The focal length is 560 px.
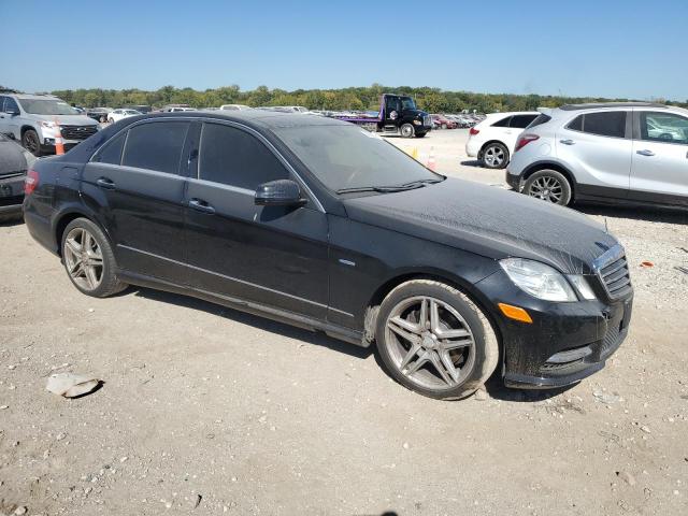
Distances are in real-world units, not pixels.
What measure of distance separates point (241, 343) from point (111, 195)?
5.40ft

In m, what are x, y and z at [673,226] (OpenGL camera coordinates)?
(4.70, 0.45, -7.91)

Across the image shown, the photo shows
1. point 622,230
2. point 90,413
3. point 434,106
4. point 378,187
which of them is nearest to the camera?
point 90,413

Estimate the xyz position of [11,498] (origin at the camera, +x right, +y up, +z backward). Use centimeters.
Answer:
(-149, -108, -249)

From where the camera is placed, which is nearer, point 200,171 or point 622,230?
point 200,171

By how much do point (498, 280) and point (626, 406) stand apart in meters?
1.19

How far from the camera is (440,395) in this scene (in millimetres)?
3305

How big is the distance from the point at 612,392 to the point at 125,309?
374cm

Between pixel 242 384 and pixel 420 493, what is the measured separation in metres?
1.39

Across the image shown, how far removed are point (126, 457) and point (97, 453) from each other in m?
0.16

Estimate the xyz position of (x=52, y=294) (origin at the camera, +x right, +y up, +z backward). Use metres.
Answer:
(-2.62, -0.32, -4.98)

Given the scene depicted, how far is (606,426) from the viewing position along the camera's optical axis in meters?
3.13

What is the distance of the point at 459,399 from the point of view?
3.30m

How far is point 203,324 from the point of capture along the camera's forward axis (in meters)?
4.37

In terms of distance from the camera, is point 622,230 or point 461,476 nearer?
point 461,476

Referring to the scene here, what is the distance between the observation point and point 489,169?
1439 cm

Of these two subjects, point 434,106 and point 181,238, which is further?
point 434,106

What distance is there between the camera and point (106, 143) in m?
4.68

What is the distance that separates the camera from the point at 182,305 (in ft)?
15.6

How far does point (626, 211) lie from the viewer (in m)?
9.10

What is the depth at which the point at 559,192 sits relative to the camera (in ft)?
28.0

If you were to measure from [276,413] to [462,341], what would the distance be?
45.1 inches

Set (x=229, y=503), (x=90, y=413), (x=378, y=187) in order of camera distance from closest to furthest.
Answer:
1. (x=229, y=503)
2. (x=90, y=413)
3. (x=378, y=187)
